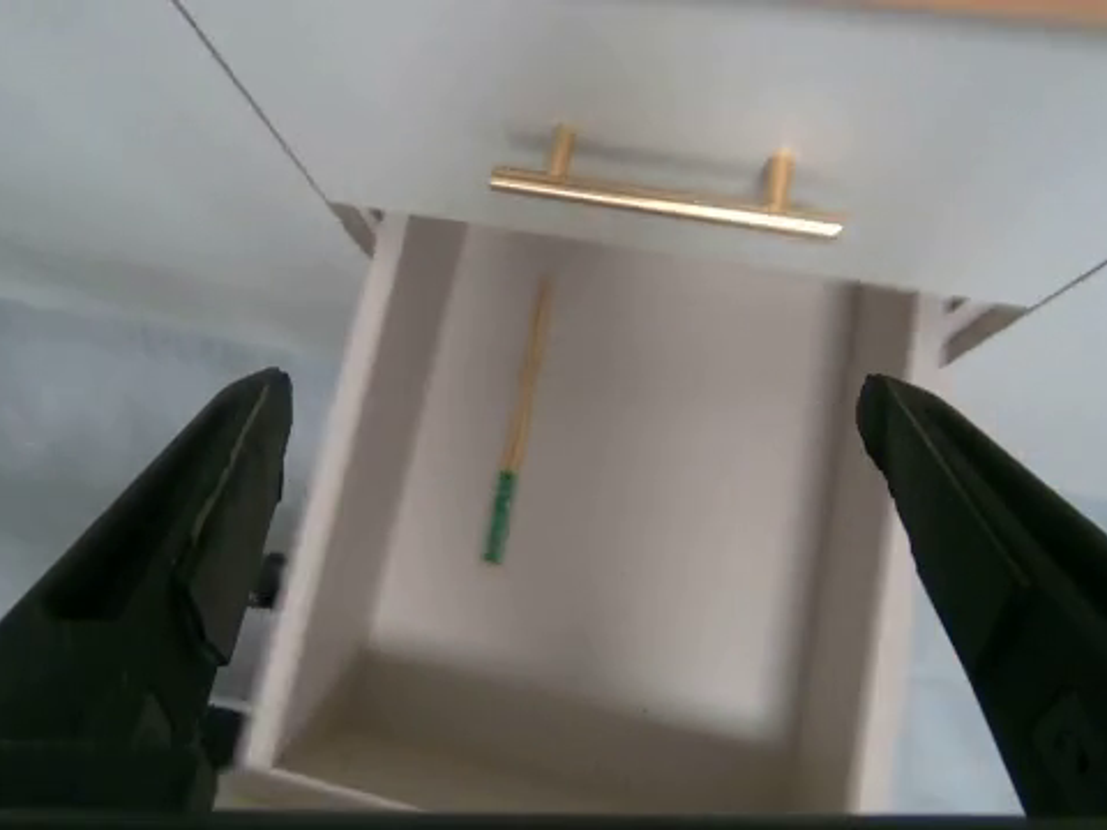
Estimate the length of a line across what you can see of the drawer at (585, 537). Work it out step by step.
Real size ~ 35.3 cm
Edges: (307, 504), (900, 576)
Size in the image = sqrt((900 - 307)**2 + (576 - 504)**2) = 597 px
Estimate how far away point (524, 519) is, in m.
0.594
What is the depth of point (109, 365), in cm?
105.0
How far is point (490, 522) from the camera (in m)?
0.591
